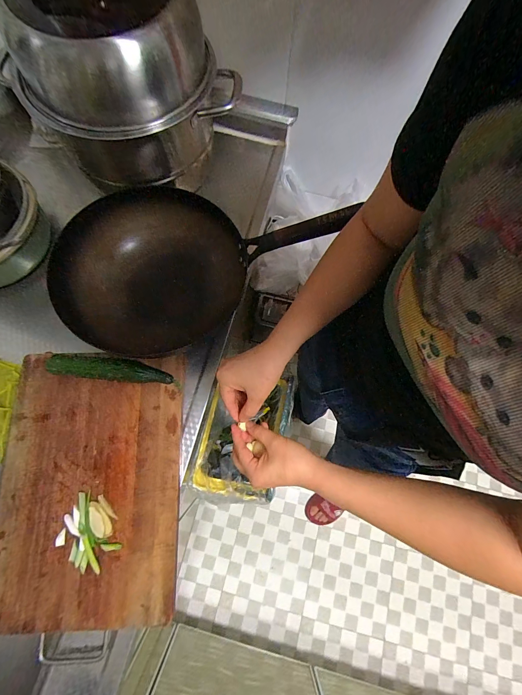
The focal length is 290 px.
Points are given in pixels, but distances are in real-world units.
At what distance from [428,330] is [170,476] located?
1.310ft

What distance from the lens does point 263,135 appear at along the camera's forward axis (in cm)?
66.9

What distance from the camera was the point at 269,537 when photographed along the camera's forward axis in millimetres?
1123

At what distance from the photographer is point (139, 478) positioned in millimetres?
442

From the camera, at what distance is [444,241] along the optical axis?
0.21 m

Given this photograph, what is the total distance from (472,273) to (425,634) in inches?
56.79

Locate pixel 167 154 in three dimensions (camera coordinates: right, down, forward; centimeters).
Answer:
(-15.1, -31.3, 47.7)

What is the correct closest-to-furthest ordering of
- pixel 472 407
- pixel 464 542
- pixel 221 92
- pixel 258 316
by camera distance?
pixel 472 407, pixel 464 542, pixel 221 92, pixel 258 316

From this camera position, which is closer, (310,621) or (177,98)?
(177,98)

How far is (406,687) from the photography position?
1.00 m

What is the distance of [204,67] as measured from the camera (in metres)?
0.50

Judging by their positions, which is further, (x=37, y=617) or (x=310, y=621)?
(x=310, y=621)

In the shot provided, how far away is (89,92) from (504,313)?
54.3 centimetres

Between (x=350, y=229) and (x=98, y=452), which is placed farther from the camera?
(x=98, y=452)

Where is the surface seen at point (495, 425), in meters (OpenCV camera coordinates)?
(0.173, 0.058, 0.217)

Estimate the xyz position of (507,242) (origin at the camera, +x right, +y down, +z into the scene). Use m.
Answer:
(0.155, -0.066, 0.185)

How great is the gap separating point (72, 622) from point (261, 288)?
0.70 meters

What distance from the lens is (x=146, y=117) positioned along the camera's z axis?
0.43 metres

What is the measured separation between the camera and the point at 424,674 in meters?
1.02

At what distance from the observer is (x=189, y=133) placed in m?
0.48

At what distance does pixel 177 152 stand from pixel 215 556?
1.26m

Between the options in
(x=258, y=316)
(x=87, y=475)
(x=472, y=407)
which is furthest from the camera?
(x=258, y=316)

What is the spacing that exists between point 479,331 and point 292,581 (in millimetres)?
1230
